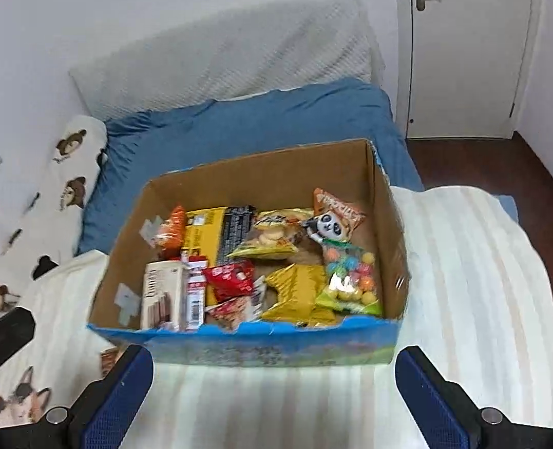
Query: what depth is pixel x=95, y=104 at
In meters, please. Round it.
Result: 1.47 m
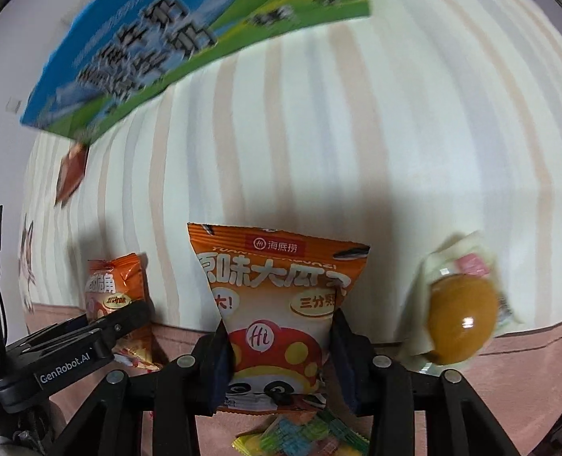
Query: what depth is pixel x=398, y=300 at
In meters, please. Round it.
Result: 0.10 m
